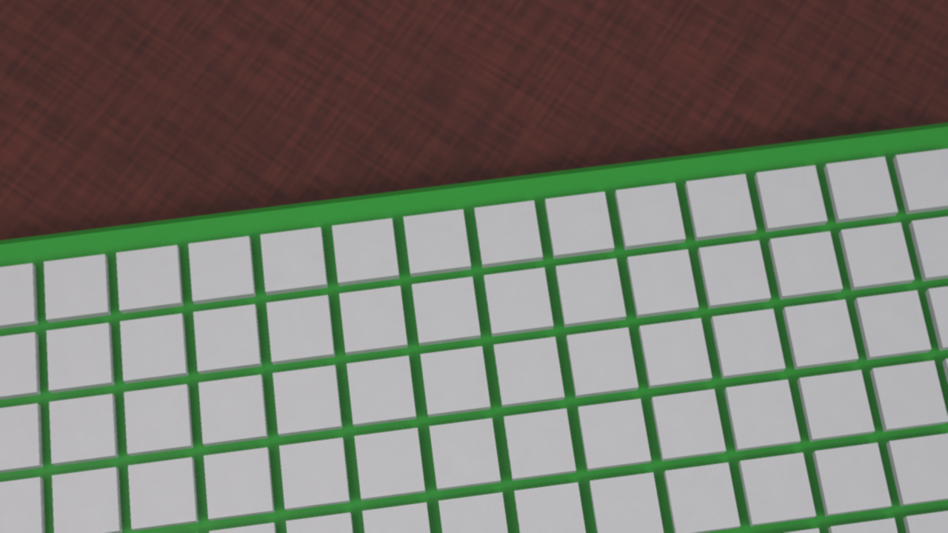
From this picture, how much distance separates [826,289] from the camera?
377mm

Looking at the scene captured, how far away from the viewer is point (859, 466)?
0.362 m

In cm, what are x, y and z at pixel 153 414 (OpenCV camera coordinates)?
(-8.1, 3.7, 36.7)

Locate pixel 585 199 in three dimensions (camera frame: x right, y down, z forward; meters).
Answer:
(0.030, -0.018, 0.385)

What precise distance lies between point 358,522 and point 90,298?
9.1cm

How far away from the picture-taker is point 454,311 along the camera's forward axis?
375mm

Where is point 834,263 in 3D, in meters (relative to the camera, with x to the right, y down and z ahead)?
(0.094, -0.001, 0.379)

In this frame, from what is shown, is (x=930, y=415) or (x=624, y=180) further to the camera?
(x=624, y=180)

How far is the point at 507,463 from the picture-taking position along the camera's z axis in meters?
0.365

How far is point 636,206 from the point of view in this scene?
1.261 ft

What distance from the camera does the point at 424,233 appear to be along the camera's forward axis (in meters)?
0.382

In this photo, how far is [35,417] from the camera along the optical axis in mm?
367

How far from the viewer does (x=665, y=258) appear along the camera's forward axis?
0.380 meters

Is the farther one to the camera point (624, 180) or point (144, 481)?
point (624, 180)

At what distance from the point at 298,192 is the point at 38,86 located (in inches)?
3.28

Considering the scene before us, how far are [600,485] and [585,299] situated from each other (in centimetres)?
4.9

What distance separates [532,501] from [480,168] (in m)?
0.100

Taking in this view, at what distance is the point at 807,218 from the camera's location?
1.257 feet

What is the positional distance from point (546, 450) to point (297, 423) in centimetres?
6.3

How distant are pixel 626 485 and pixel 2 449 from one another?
6.17 inches
